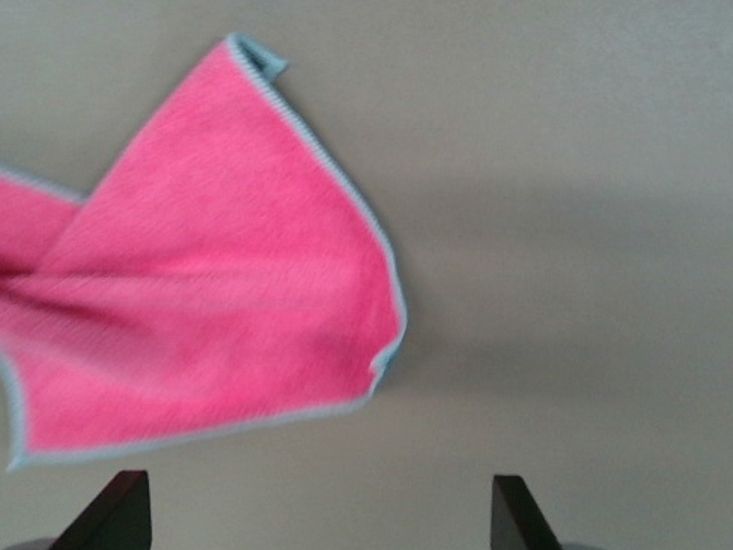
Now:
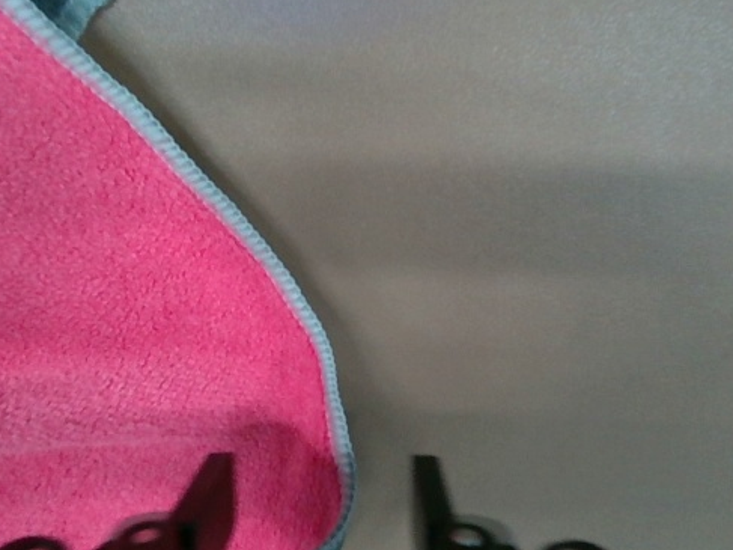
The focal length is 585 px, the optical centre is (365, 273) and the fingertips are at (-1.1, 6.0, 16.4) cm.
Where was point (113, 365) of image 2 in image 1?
[271, 262]
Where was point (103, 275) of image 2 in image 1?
[268, 212]
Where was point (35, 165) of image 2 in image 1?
[243, 152]
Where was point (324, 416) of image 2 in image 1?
[387, 290]
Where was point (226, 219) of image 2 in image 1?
[338, 183]
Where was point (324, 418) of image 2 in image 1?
[387, 291]
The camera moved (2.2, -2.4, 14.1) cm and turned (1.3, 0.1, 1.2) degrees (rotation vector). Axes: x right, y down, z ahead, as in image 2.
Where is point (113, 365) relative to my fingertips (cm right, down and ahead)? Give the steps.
In image 1: (271, 262)
Lens distortion: small
Corrected for the turn = (271, 262) rotated by (-1.3, -0.1, -1.2) degrees = (270, 277)
Parallax in x = 270 - 113 = 157 px
Pixels from centre = 270 - 365 = -95 px
Depth = (focal length * move right - pixels from centre * move ahead) / parallax = (585 * 2.2 - (-95) * 14.1) / 157 = (1287 - (-1339.5)) / 157 = 2626.5 / 157 = 16.7 cm
Right of the camera = (x - centre x) * depth / focal length = (113 - 365) * 16.7 / 585 = -7.2 cm
Down from the camera = (y - centre y) * depth / focal length = (365 - 273) * 16.7 / 585 = 2.6 cm
Offset = (right, down, depth) - fingertips = (-7.2, 2.6, 16.7) - (-1.1, 6.0, 16.4) = (-6.1, -3.4, 0.3) cm
Between the fingers? no
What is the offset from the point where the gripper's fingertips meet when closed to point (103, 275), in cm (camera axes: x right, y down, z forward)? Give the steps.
In image 1: (268, 212)
Lens distortion: small
Corrected for the turn = (268, 212) rotated by (-1.3, -0.1, -1.2) degrees = (266, 227)
Parallax in x = 266 - 103 = 163 px
Pixels from centre = 266 - 365 = -99 px
Depth = (focal length * move right - pixels from centre * move ahead) / parallax = (585 * 2.2 - (-99) * 14.1) / 163 = (1287 - (-1395.9)) / 163 = 2682.9 / 163 = 16.5 cm
Right of the camera = (x - centre x) * depth / focal length = (103 - 365) * 16.5 / 585 = -7.4 cm
Down from the camera = (y - centre y) * depth / focal length = (275 - 273) * 16.5 / 585 = 0.1 cm
Offset = (right, down, depth) - fingertips = (-7.4, 0.1, 16.5) - (-1.1, 6.0, 16.4) = (-6.3, -5.9, 0.1) cm
Between the fingers? no
